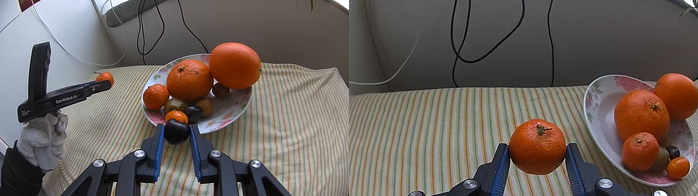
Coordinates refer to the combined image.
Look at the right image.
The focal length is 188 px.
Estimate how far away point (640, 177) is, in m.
0.15
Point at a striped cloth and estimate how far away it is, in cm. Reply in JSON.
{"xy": [419, 129], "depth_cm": 18.3}
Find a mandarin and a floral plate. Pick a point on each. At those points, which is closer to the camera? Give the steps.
Mandarin: at (537, 146), depth ≈ 10.5 cm
Floral plate: at (597, 105), depth ≈ 23.0 cm
Compare the depths: 10.5 < 23.0
Closer to the camera: mandarin
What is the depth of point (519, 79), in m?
0.44
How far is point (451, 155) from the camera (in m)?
0.17
